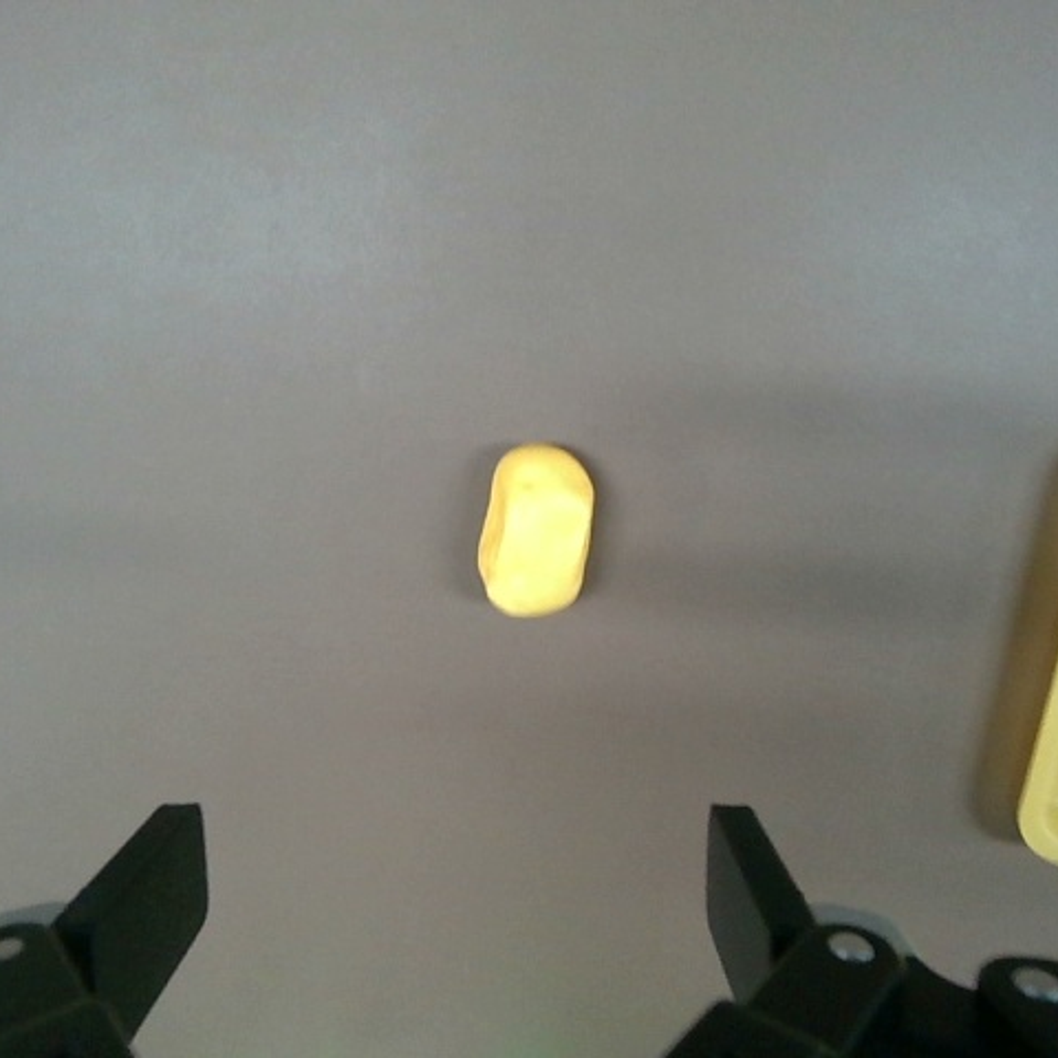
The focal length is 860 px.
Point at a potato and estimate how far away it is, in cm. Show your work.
Location: (541, 534)
Opposite edges: (521, 618), (552, 445)
Apparent size = sqrt((552 - 521)^2 + (618 - 445)^2) = 176 px
Physical size ≈ 8.9 cm
Depth = focal length * physical size / apparent size = 860 * 8.9 / 176 = 43.5 cm
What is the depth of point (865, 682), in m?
0.48
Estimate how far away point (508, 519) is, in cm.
41.7
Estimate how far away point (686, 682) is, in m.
0.48
